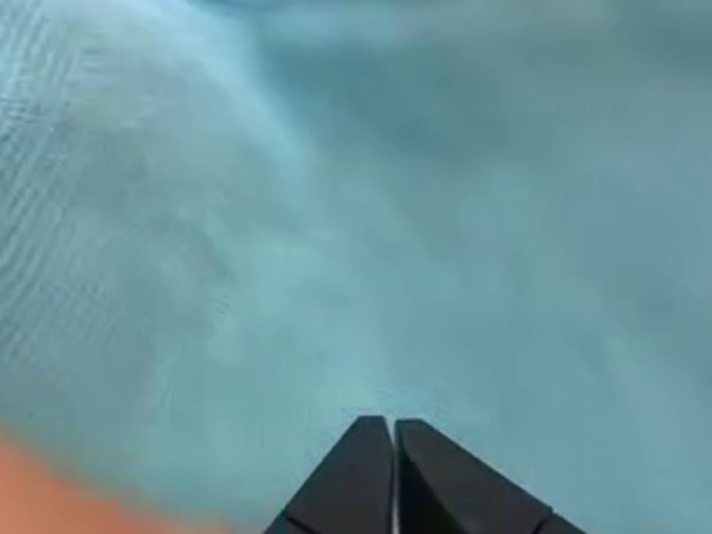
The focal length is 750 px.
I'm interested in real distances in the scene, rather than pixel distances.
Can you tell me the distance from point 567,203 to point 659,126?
0.083 feet

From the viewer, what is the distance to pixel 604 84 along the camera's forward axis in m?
0.17

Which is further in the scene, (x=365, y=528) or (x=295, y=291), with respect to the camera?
(x=295, y=291)

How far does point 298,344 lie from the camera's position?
0.18 meters

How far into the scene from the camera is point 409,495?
89 millimetres

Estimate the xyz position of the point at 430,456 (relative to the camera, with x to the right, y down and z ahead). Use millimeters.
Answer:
(9, 23, 90)

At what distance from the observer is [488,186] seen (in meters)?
0.17

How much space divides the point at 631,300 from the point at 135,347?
0.11m

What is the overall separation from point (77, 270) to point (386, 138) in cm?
7.8

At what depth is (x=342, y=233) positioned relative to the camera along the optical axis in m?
0.18

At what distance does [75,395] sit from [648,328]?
12.6cm

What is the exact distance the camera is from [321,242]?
0.594 feet

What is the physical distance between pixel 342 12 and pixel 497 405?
4.04 inches

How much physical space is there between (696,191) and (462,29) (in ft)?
0.21

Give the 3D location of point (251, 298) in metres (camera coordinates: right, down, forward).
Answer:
(-0.025, 0.008, 0.179)

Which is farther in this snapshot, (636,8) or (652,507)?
(636,8)

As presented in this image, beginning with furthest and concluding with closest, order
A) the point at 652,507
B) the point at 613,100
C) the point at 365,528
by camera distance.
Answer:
1. the point at 613,100
2. the point at 652,507
3. the point at 365,528

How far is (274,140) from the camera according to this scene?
0.19 metres

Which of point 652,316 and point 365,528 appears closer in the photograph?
point 365,528

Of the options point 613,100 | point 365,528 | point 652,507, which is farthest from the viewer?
point 613,100

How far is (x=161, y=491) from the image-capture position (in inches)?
6.96

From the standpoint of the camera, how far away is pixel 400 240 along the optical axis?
17.8 centimetres

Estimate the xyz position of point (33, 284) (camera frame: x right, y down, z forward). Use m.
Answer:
(-0.071, 0.004, 0.165)
